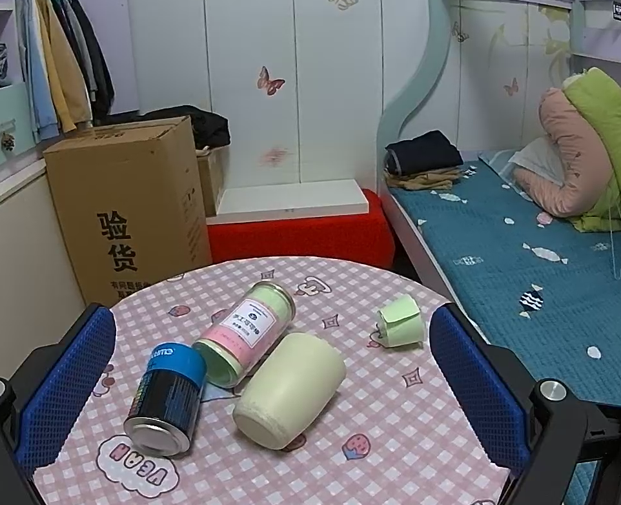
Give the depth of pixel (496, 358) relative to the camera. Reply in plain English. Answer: Close to 3.5 in.
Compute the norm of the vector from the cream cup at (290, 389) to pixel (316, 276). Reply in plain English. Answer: They're about 11.5 in apart.
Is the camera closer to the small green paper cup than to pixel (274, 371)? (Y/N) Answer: N.
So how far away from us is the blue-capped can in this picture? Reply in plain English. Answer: About 13.4 in.
